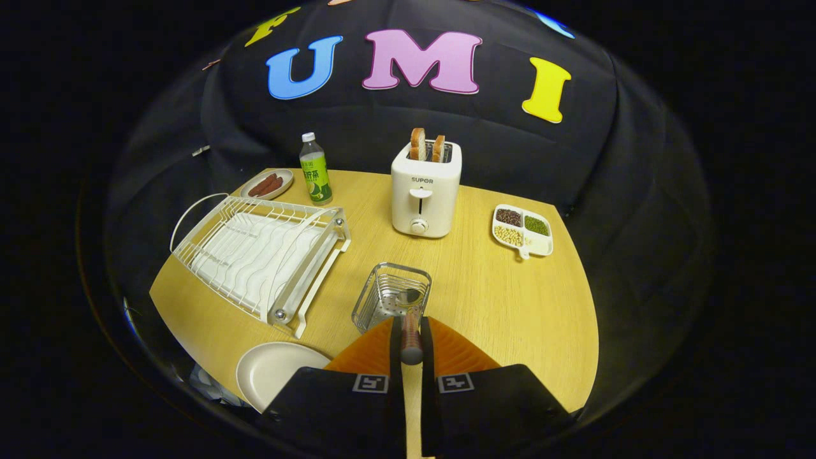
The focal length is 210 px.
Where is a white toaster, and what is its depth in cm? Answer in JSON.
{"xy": [423, 179], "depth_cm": 31.5}
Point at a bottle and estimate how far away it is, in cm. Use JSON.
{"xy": [313, 155], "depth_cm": 38.3}
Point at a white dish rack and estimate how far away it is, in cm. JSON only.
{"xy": [256, 249], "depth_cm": 34.9}
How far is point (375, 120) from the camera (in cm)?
53.9
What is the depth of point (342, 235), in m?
0.371
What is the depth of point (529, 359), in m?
0.215
